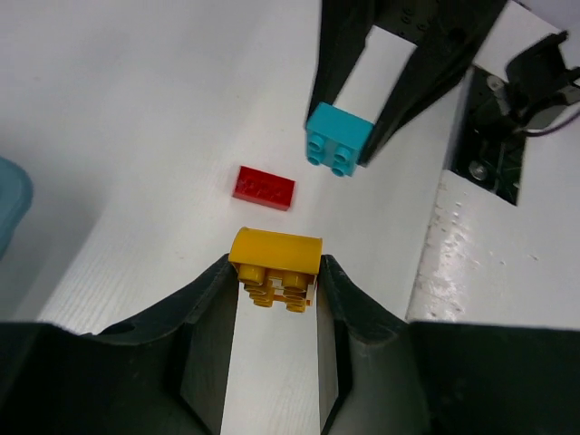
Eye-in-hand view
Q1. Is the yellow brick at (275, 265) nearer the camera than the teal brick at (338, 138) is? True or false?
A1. true

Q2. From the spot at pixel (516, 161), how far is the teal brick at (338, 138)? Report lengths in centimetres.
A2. approximately 47 cm

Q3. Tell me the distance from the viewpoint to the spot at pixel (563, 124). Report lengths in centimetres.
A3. approximately 57 cm

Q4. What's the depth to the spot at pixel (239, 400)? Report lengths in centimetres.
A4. approximately 34 cm

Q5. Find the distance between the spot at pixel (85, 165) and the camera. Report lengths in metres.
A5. approximately 0.36 m

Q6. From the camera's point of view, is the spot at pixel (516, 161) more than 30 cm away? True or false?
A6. true

